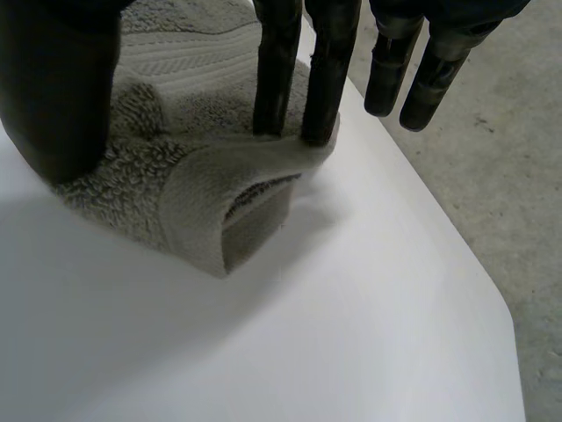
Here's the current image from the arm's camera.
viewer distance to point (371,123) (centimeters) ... 47.3
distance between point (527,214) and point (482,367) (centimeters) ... 26.3
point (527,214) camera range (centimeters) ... 46.0
